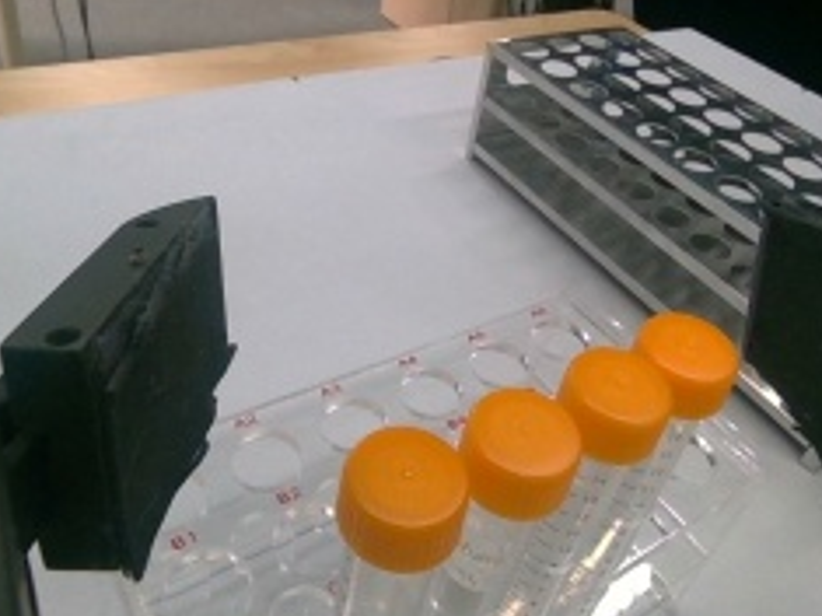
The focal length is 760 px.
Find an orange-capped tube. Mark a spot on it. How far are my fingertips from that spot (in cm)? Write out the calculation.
Where the fingertips would meet: pixel (476, 247), depth ≈ 11.2 cm
Orange-capped tube: pixel (407, 488), depth ≈ 11.8 cm
Forward = object depth - fingertip depth = 11.8 - 11.2 = 0.6 cm
Right of the fingertips ≈ -1.0 cm
Down from the fingertips ≈ 3.8 cm
Straight-line distance = sqrt(forward^2 + right^2 + down^2) = sqrt(0.6^2 + (-1.0)^2 + 3.8^2) = 4.0 cm
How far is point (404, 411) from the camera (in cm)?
19.8
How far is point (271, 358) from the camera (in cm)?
30.1
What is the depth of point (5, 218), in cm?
34.5
